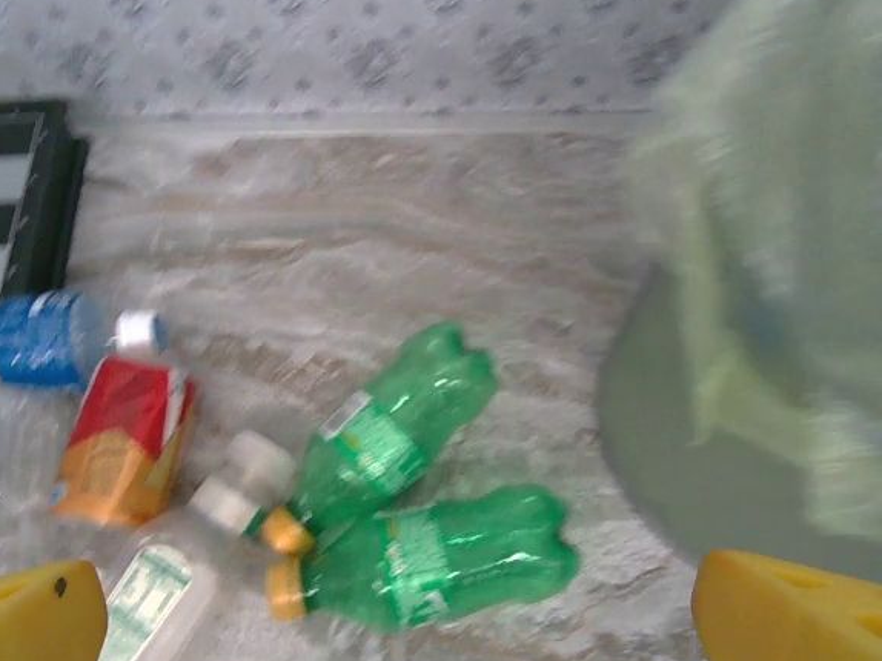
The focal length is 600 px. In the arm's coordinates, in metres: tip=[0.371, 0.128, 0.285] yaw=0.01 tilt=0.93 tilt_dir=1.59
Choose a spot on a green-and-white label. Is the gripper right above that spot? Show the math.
Green-and-white label: at (381, 451)
Where the gripper would land: (405, 652)
Offset right in the image ≈ -0.010 m
Offset up in the image ≈ 0.095 m
Image right, in the arm's axes = (cos(yaw), sin(yaw)) = (cos(0.01), sin(0.01)) = (1.000, 0.010)
Image up, in the arm's axes = (-sin(yaw), cos(yaw)) = (-0.010, 1.000)
Move = offset right × image right + offset up × image up = -0.010 × (1.000, 0.010) + 0.095 × (-0.010, 1.000) = (-0.011, 0.095) m
Target = tip + move = (0.371, 0.128) + (-0.011, 0.095) = (0.360, 0.223) m
Distance to move = √((-0.011)² + 0.095²) = 0.096 m
Lined up (within 0.02 m)? 0.096 ≥ 0.02, so no
